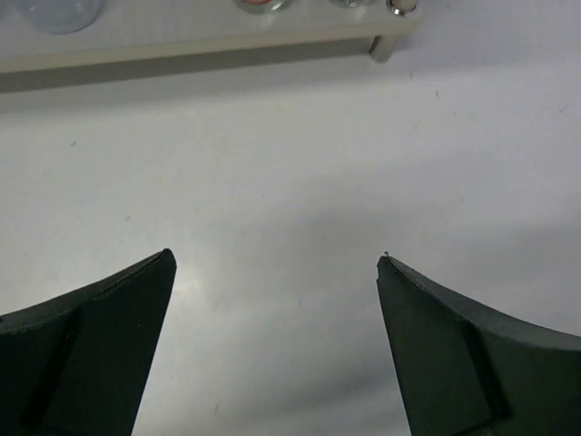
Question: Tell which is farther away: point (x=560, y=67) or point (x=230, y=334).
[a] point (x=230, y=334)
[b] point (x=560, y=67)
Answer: b

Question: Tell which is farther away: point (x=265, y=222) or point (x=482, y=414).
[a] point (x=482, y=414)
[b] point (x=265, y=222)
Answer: b

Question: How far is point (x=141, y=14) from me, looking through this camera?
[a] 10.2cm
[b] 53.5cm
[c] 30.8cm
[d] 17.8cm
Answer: c

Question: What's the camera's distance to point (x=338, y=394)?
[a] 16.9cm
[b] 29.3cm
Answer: b

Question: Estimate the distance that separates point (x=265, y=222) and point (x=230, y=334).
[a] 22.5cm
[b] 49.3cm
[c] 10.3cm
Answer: c

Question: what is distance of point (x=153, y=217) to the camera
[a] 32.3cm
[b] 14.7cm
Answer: a

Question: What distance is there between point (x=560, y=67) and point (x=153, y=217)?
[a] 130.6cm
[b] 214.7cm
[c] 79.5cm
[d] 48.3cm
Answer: d

